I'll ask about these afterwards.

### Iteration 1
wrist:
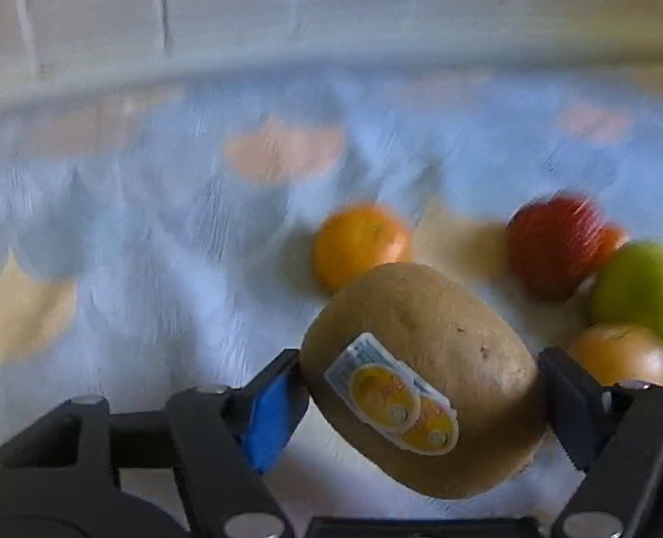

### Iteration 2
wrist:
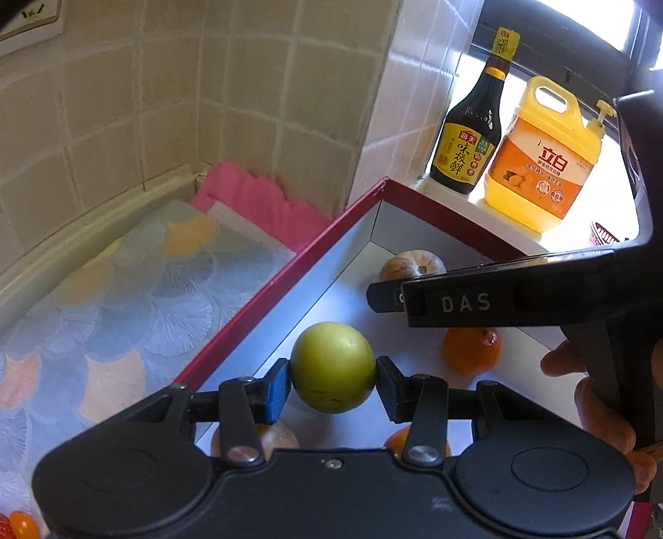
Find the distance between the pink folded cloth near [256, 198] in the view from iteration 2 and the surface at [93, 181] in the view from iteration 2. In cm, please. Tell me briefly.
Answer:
That's roughly 16.0 cm.
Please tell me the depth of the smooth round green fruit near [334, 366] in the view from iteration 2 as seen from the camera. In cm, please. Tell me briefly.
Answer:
Approximately 12.7 cm.
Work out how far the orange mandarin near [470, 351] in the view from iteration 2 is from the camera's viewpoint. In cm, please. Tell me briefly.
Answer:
That's 18.3 cm.
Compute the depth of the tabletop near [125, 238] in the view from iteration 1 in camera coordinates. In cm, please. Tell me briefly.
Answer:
It's roughly 24.0 cm from the lens.
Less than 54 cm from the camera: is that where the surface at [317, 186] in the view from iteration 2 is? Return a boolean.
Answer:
true
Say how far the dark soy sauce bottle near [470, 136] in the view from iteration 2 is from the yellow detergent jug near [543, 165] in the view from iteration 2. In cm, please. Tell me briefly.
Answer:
I'd say 11.5 cm.
